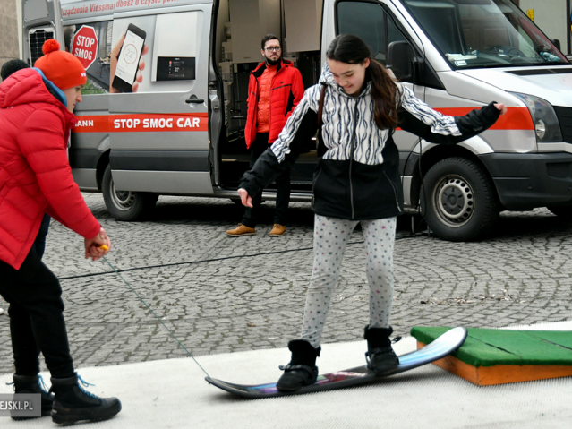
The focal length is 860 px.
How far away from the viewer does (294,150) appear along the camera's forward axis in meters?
3.98

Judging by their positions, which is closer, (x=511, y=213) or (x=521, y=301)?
(x=521, y=301)

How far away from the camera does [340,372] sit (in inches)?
160

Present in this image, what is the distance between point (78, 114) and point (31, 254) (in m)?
7.26

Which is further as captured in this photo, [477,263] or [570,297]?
[477,263]

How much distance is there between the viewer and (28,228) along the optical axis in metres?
3.46

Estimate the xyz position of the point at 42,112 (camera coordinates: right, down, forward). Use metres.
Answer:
(-0.97, -0.41, 3.42)

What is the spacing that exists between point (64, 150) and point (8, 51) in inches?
1494

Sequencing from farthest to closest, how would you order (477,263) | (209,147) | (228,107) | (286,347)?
(228,107) → (209,147) → (477,263) → (286,347)

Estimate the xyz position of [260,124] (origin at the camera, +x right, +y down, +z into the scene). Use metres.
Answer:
(-0.26, -0.92, 8.91)

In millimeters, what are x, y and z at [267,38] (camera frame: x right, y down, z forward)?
(-192, -1786, 8787)

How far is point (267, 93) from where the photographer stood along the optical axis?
8834 millimetres

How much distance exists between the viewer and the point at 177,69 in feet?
31.1

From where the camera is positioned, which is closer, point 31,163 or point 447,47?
point 31,163

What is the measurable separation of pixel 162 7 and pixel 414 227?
146 inches

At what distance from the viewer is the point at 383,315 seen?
13.2 ft

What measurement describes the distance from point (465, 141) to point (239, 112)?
171 inches

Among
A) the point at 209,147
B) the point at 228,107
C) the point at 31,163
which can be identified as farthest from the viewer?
the point at 228,107

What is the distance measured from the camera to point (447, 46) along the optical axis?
25.8 feet

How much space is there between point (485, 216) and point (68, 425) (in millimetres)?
4871

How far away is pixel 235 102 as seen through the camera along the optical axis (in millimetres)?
11271

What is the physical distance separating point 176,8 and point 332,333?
5.52 meters

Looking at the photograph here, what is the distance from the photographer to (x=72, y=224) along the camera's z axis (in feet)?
11.5
